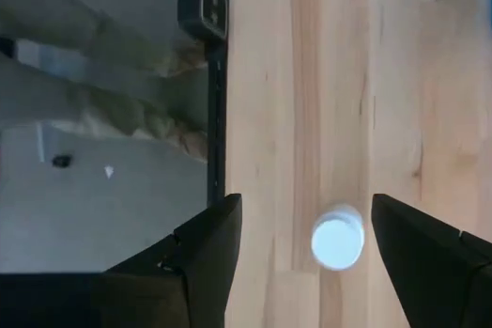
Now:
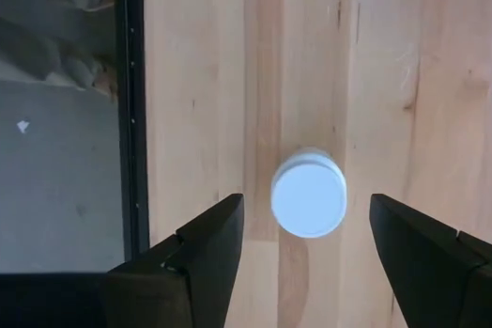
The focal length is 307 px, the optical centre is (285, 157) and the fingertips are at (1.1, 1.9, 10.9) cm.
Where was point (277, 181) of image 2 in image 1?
[316, 229]
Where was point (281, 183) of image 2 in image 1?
[319, 230]
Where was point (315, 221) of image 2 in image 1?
[341, 258]
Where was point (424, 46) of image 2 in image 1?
[425, 129]
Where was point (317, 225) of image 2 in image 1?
[345, 259]
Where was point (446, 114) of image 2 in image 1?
[445, 179]
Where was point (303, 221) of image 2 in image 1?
[336, 256]
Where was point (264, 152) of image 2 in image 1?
[307, 205]
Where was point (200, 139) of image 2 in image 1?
[262, 197]
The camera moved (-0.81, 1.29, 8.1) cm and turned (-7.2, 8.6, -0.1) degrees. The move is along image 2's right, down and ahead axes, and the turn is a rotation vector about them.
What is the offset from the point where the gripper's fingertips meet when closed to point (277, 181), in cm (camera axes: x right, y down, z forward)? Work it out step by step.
Same point in image 1: (316, 229)
Lens distortion: small
Without the rotation = (316, 229) rotated by (7.2, -8.6, 0.1) degrees = (269, 189)
Disparity in x = 269 - 277 = -8 px, too small to triangulate
Estimated depth ≈ 14.3 cm
Right of the camera = (x - centre x) · depth / focal length = (277 - 285) · 14.3 / 307 = -0.4 cm
Down from the camera = (y - centre y) · depth / focal length = (181 - 157) · 14.3 / 307 = 1.1 cm
Offset = (right, down, depth) - fingertips = (-0.4, 1.1, 14.3) - (1.1, 1.9, 10.9) = (-1.5, -0.8, 3.4) cm
Between the fingers? no
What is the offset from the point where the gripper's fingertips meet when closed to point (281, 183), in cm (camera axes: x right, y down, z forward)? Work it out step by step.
Same point in image 1: (319, 230)
Lens distortion: small, but the shift is too small to rely on once the turn is undone
Estimated depth ≈ 14.1 cm
Right of the camera = (x - centre x) · depth / focal length = (281 - 285) · 14.1 / 307 = -0.2 cm
Down from the camera = (y - centre y) · depth / focal length = (183 - 157) · 14.1 / 307 = 1.2 cm
Offset = (right, down, depth) - fingertips = (-0.2, 1.2, 14.1) - (1.1, 1.9, 10.9) = (-1.3, -0.7, 3.2) cm
Between the fingers? no
